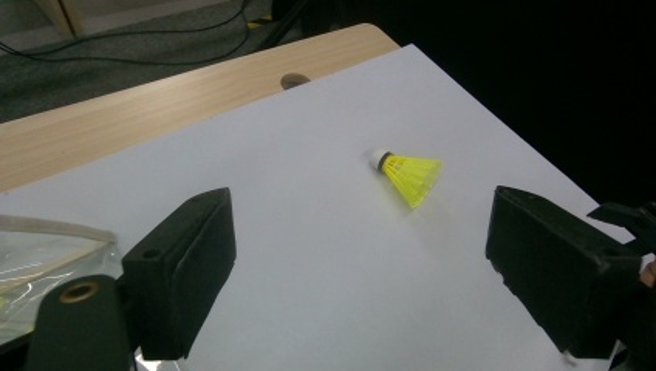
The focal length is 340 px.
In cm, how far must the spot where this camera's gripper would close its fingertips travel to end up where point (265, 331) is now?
22.9

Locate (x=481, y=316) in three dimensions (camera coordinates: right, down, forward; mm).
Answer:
(165, 140, 359)

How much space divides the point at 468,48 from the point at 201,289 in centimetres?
111.5

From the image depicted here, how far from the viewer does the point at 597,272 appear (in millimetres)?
60

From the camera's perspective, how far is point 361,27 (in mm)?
636

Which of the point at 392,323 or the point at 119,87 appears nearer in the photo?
the point at 392,323

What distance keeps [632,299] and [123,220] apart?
356mm

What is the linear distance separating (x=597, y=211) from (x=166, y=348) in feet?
1.375

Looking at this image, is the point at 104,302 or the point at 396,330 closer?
the point at 104,302

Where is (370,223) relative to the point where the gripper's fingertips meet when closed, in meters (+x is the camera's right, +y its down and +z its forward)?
(0.038, 0.035, 0.272)

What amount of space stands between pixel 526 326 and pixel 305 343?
24.8 centimetres

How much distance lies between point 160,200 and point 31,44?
1382mm

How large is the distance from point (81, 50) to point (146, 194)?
131.4cm

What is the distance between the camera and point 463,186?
0.454m

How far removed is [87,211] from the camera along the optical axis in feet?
1.018

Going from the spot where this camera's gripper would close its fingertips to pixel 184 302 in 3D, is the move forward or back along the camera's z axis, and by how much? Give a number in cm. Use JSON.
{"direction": "back", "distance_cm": 4.4}

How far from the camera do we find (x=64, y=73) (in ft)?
3.918

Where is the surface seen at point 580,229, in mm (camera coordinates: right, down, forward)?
(53, 9, 70)

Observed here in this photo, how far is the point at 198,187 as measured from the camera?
1.156 feet

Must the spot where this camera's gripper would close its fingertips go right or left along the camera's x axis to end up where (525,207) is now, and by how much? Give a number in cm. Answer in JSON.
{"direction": "right", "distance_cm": 3.7}

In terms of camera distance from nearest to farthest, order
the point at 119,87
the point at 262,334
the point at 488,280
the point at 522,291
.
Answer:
the point at 522,291 < the point at 262,334 < the point at 488,280 < the point at 119,87

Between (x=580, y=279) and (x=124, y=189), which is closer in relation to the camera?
(x=580, y=279)

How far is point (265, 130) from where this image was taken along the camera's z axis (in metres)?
0.416

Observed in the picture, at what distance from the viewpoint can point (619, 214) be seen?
1.109 feet

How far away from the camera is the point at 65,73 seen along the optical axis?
1197 millimetres

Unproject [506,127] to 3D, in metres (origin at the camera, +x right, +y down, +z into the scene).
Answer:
(0.290, -0.096, 0.546)

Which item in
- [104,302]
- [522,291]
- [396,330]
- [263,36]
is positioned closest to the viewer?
[104,302]
